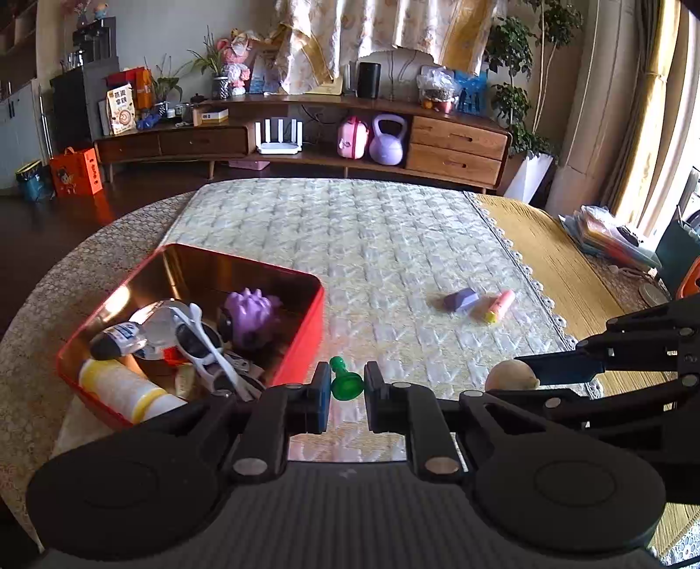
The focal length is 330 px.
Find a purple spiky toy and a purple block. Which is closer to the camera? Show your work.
Purple spiky toy: pixel (249, 323), depth ≈ 25.5 cm
Purple block: pixel (460, 301), depth ≈ 34.4 cm
Compare the depths: 25.5 < 34.4
Closer to the camera: purple spiky toy
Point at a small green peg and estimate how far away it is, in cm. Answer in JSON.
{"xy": [348, 384], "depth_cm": 14.1}
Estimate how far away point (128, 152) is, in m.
1.580
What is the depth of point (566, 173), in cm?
143.7
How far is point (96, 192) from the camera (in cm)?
163.7
